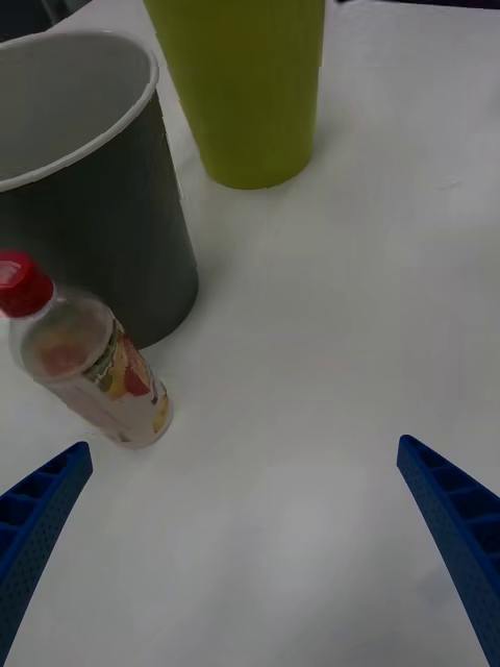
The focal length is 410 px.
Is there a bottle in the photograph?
Yes, there is a bottle in the photograph.
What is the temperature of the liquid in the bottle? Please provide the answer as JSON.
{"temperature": null, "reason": "The temperature cannot be determined from the photograph."}
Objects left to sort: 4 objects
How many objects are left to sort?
There are 4 objects left to sort.
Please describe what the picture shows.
The picture shows a small bottle with a red cap beside a gray container on a white surface, with a yellow-green container behind them and two blue gripper fingers at the lower edges.
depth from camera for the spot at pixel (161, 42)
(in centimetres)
about 42.1 centimeters
